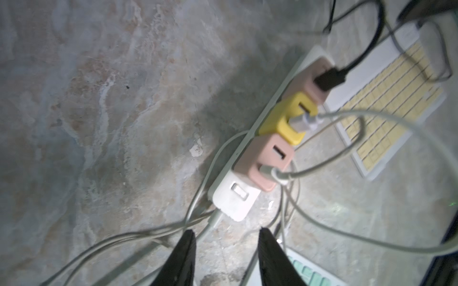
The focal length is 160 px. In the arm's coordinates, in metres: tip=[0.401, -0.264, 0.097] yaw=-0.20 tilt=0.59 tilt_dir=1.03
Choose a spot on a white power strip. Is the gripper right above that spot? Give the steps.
White power strip: at (233, 197)
Spot straight below the gripper: (208, 200)
Error right in the image ≈ 0.020 m
Error up in the image ≈ 0.008 m
Image right, in the arm's axes = (cos(yaw), sin(yaw)) = (cos(-0.20), sin(-0.20)) = (0.980, -0.199)
Image up, in the arm's axes = (-sin(yaw), cos(yaw)) = (0.199, 0.980)
Move = error right × image right + error up × image up = 0.020 × (0.980, -0.199) + 0.008 × (0.199, 0.980) = (0.021, 0.004) m
Target = tip + move = (0.401, -0.264) + (0.021, 0.004) = (0.422, -0.260) m
Distance to move = √(0.021² + 0.004²) = 0.021 m
Lined up (within 0.02 m)? 0.021 ≥ 0.02, so no
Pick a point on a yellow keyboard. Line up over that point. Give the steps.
Yellow keyboard: at (386, 103)
Spot straight below the gripper: (208, 200)
Error right in the image ≈ 0.286 m
Error up in the image ≈ 0.128 m
Image right, in the arm's axes = (cos(yaw), sin(yaw)) = (cos(-0.20), sin(-0.20)) = (0.980, -0.199)
Image up, in the arm's axes = (-sin(yaw), cos(yaw)) = (0.199, 0.980)
Move = error right × image right + error up × image up = 0.286 × (0.980, -0.199) + 0.128 × (0.199, 0.980) = (0.306, 0.069) m
Target = tip + move = (0.401, -0.264) + (0.306, 0.069) = (0.707, -0.195) m
Distance to move = √(0.306² + 0.069²) = 0.314 m
Lined up already (within 0.02 m)? 0.314 ≥ 0.02, so no
